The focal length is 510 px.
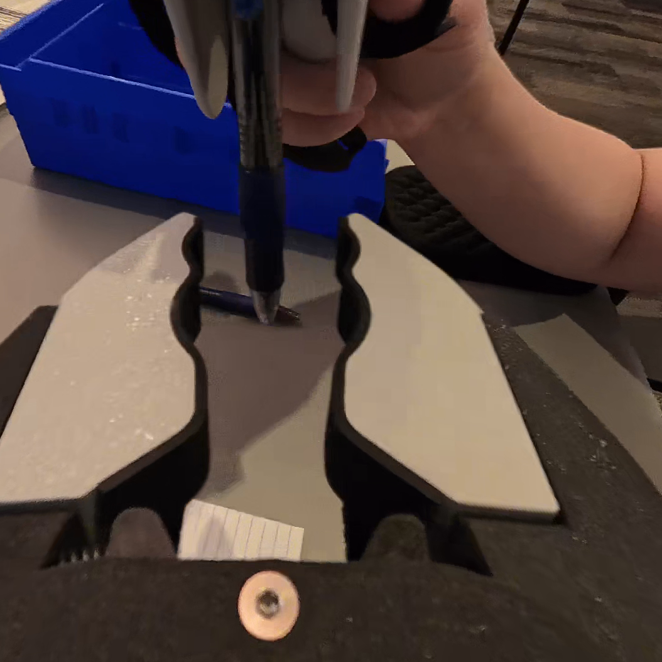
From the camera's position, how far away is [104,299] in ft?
0.298

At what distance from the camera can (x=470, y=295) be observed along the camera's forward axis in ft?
1.296

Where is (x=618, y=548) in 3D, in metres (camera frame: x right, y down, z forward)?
(0.032, 0.024, 0.068)

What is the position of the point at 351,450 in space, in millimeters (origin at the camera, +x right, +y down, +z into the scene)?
(2, 15, 75)

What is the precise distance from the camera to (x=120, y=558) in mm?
55

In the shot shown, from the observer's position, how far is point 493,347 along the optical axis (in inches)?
3.62

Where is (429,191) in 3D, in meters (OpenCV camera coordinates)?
(0.082, -0.125, 0.433)

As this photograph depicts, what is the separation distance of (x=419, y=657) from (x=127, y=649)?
2.7 cm

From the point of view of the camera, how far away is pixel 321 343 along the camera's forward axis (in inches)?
13.29

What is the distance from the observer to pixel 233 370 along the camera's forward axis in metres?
0.311

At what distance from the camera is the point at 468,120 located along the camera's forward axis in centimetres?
23.7

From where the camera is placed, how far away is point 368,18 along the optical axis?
0.120m

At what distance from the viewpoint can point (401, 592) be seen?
0.186 feet
